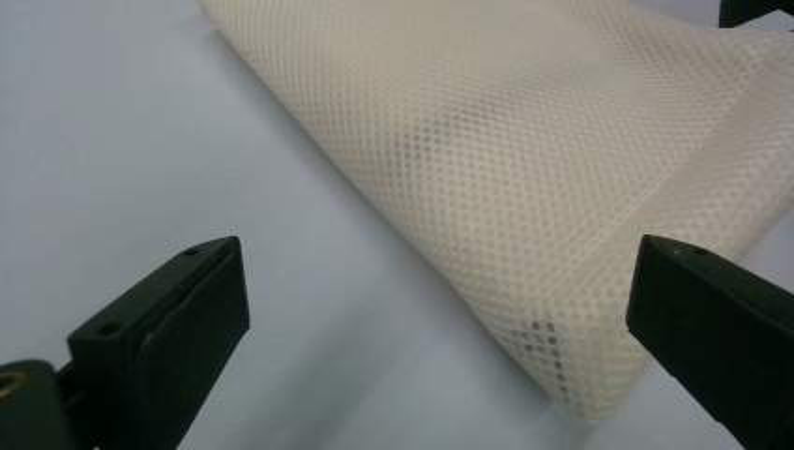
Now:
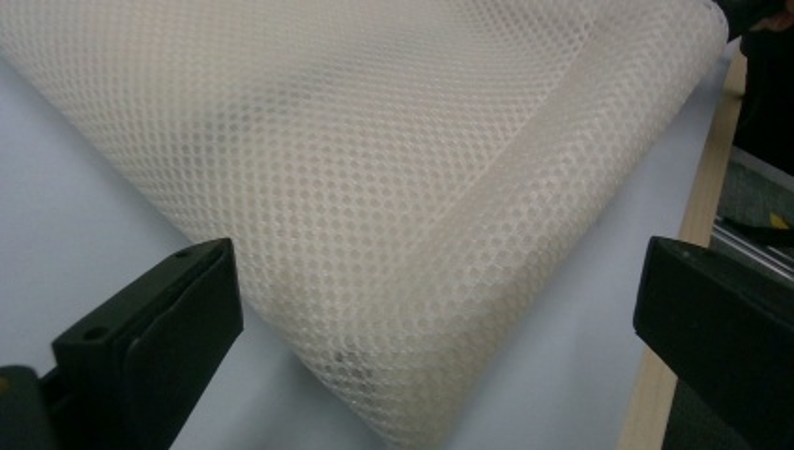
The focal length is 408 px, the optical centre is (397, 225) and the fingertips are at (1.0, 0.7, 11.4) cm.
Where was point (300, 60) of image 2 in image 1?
[486, 82]
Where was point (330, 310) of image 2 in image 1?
[530, 286]
